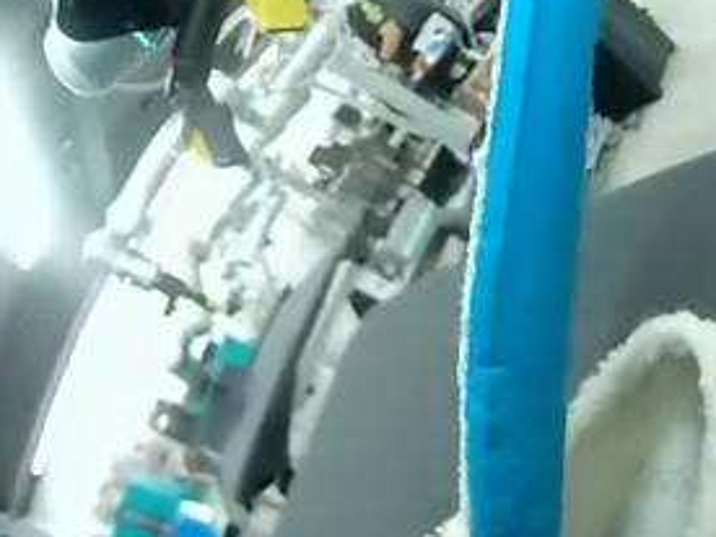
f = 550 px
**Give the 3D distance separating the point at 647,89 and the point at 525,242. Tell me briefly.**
About 2.26 meters apart.

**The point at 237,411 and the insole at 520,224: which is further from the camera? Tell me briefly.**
I think the point at 237,411.

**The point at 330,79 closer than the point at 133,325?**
yes

